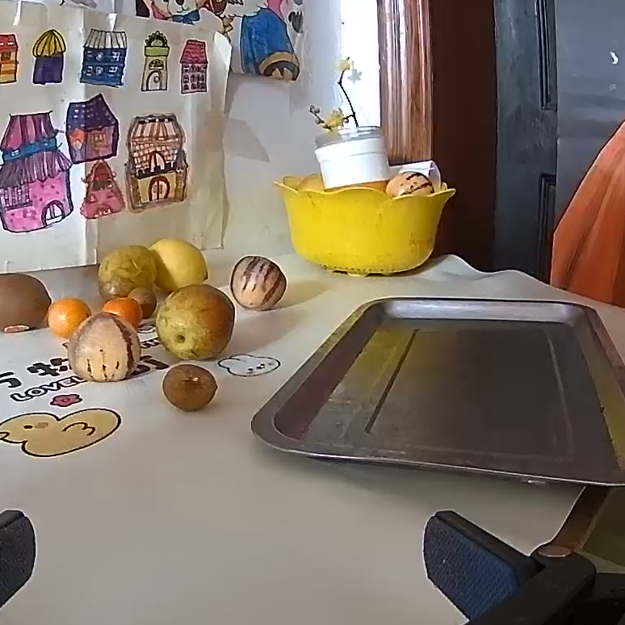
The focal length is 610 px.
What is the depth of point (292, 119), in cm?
71.5
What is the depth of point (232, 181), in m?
0.68
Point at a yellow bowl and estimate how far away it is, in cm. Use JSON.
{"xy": [363, 223], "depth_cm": 60.0}
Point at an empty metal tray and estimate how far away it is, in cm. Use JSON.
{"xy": [465, 389], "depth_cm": 35.1}
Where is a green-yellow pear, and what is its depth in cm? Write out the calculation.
Position in the image: (194, 320)
Endpoints: (154, 320), (234, 320)
Apparent span = 234 - 154 = 80 px
Real span: about 5.3 cm
Depth = focal length * real span / apparent span = 610 * 5.3 / 80 = 40.4 cm
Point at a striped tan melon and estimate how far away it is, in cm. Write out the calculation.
Position in the image: (102, 346)
Endpoints: (67, 352), (140, 341)
Apparent span = sqrt((140 - 67)^2 + (352 - 341)^2) = 74 px
Real span: about 4.7 cm
Depth = focal length * real span / apparent span = 610 * 4.7 / 74 = 38.7 cm
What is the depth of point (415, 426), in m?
0.31
